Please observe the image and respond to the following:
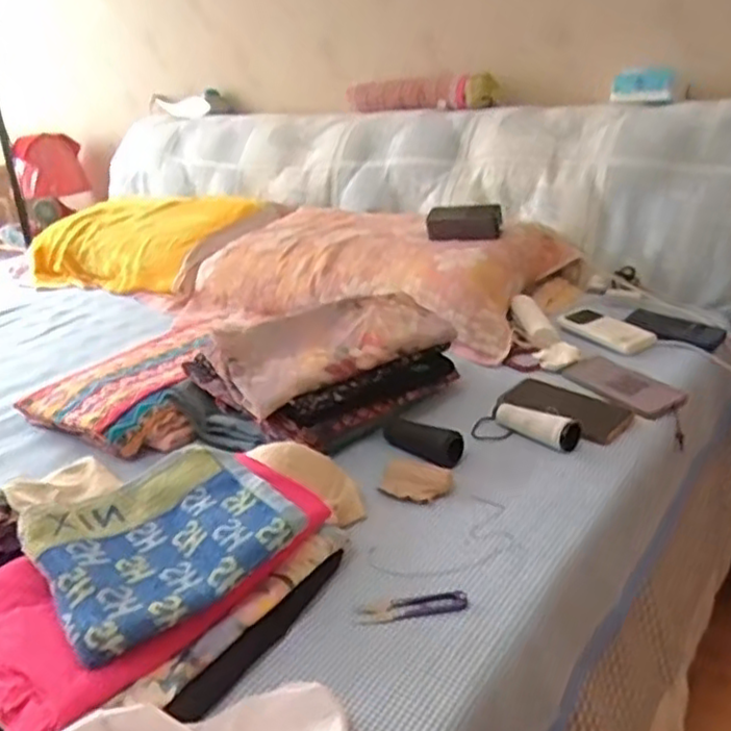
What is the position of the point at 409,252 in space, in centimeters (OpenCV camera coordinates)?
(7.7, -19.8, 126.4)

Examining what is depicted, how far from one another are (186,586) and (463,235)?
0.840 metres

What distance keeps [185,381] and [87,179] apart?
192.0 centimetres

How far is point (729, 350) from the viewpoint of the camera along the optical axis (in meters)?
1.096

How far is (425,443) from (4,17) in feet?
6.858

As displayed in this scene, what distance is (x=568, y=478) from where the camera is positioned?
829mm

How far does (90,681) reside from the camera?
55.0 centimetres

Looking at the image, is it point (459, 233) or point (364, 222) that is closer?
point (459, 233)

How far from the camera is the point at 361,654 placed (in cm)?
61.0

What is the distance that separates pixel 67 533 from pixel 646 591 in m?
0.656

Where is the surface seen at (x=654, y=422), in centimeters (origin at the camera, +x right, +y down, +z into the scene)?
(36.8, 7.2, 91.9)

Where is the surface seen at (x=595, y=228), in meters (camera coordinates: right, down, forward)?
(0.424, -0.253, 1.332)

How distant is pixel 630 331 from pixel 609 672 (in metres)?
0.523

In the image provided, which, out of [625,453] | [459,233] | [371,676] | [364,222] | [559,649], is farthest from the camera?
[364,222]

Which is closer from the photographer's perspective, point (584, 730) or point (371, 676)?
point (371, 676)

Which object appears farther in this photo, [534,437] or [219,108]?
[219,108]

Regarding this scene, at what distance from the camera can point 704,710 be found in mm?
1073

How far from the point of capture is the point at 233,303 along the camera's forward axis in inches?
54.88

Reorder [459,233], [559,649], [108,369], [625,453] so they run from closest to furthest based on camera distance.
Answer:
[559,649], [625,453], [108,369], [459,233]

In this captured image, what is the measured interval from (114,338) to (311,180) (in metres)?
0.643

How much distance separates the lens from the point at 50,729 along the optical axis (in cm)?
51.3

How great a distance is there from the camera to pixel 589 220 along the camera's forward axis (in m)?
1.326

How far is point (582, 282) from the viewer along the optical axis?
135.2cm
